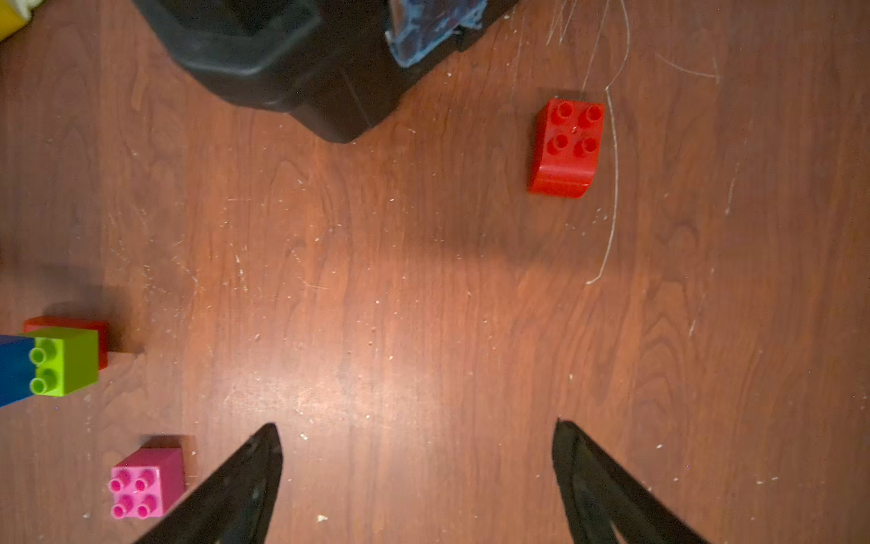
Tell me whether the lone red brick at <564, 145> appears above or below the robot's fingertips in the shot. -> Above
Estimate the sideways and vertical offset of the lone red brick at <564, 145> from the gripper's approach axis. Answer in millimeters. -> Right: 83 mm / up: 67 mm
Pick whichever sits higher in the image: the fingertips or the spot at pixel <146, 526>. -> The fingertips
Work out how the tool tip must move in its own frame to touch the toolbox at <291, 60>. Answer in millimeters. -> Left: 39 mm / up: 99 mm / forward: 45 mm
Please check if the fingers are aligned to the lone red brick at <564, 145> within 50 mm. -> No
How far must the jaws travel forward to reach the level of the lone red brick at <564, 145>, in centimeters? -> 12.8 cm
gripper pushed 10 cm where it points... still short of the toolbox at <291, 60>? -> No
